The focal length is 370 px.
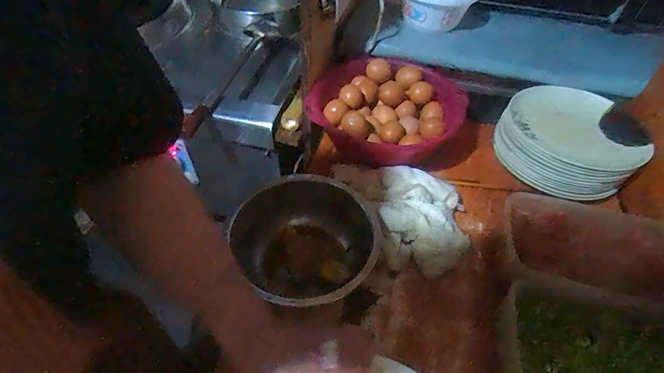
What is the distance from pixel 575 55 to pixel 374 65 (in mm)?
419

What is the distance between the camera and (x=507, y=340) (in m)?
0.463

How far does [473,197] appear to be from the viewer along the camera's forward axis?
0.636 metres

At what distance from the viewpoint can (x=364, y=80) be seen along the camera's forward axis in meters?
0.713

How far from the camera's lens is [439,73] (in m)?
0.690

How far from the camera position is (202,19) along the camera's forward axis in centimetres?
111.0

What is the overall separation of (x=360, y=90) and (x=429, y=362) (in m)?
0.461

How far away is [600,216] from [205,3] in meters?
1.135

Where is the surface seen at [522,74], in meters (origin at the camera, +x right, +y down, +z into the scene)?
(0.392, -0.230, 0.751)

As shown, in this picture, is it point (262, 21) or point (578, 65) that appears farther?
point (262, 21)

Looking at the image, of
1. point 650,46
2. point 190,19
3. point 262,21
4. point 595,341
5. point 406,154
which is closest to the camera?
point 595,341

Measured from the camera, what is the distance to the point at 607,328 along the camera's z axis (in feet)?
1.409

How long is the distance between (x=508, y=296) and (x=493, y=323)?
44 millimetres

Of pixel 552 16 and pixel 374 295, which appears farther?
pixel 552 16

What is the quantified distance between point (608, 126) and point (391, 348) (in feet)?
1.805

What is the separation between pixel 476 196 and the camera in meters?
0.637

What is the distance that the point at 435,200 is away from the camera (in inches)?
23.57

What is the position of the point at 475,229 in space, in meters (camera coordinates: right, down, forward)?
(0.233, 0.069, 0.594)

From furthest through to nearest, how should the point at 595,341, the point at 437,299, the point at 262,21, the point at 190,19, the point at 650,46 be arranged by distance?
the point at 190,19
the point at 262,21
the point at 650,46
the point at 437,299
the point at 595,341

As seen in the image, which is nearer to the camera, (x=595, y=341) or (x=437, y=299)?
(x=595, y=341)

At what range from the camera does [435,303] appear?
1.678 feet

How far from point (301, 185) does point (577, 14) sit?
719 mm

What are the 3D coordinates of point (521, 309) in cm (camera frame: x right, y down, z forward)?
(24.9, 16.2, 48.1)
